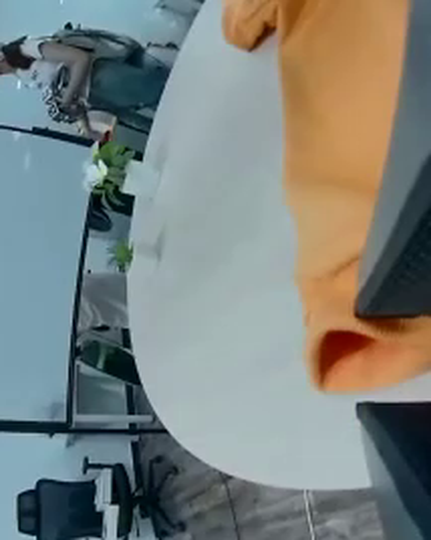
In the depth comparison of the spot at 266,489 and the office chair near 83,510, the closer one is the spot at 266,489.
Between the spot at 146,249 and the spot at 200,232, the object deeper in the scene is the spot at 146,249.
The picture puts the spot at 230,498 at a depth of 122.7 cm.
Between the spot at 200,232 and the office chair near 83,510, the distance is 234.1 cm.
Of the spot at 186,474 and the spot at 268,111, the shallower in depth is the spot at 268,111.
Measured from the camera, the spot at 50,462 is 201.9 cm away.
